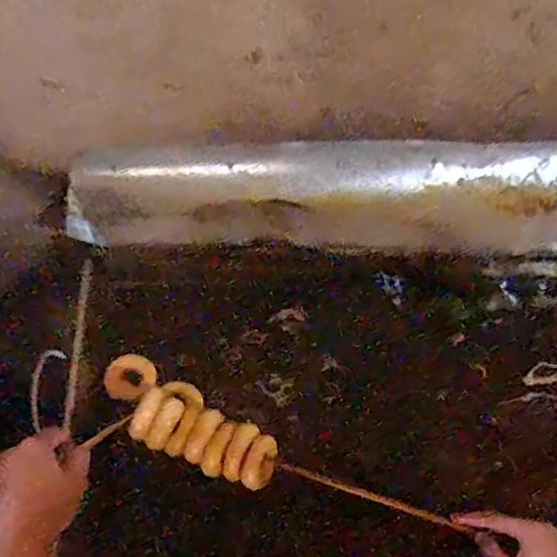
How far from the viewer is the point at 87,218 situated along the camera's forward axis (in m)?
0.89

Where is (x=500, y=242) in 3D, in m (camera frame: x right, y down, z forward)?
(0.352, -0.047, 0.957)

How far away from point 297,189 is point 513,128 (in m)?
0.31

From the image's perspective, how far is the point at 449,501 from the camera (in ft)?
2.84

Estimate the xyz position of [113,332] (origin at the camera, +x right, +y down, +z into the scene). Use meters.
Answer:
(-0.244, 0.088, 0.882)

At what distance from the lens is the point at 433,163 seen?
2.982 ft

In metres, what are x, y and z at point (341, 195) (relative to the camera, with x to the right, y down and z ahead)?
(0.096, -0.110, 0.929)

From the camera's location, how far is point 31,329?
82.1 centimetres

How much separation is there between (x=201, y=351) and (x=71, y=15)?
44.6 cm

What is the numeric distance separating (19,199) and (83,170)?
94 millimetres

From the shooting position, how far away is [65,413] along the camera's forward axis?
0.79 meters

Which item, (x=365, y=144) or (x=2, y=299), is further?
(x=365, y=144)

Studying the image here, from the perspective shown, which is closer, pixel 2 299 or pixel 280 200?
pixel 2 299

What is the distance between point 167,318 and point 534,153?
0.59 meters

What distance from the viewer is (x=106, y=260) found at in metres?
0.90

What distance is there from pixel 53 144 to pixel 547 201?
2.340ft

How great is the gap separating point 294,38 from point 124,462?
60.3 cm

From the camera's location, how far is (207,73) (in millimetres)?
866

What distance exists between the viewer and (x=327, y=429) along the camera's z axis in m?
0.91

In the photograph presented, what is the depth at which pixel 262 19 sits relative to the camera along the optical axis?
838 mm
